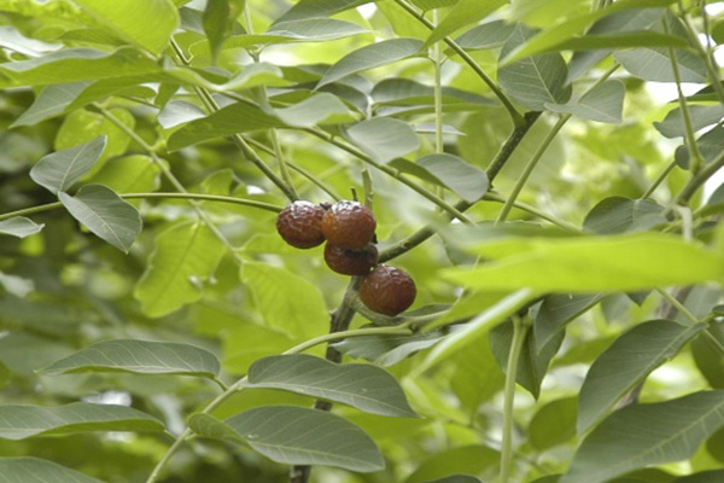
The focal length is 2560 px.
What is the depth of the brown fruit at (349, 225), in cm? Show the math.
Edges: (321, 226), (376, 226)
True size ≈ 2.0 cm
Apparent size = 376 - 321 = 55 px
Distance from the camera = focal length * true size / apparent size = 2560 * 2.0 / 55 = 93.1 cm
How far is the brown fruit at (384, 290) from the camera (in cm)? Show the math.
Edges: (358, 291), (417, 291)
True size ≈ 2.2 cm
Apparent size = 417 - 358 = 59 px
Distance from the camera = focal length * true size / apparent size = 2560 * 2.2 / 59 = 95.5 cm
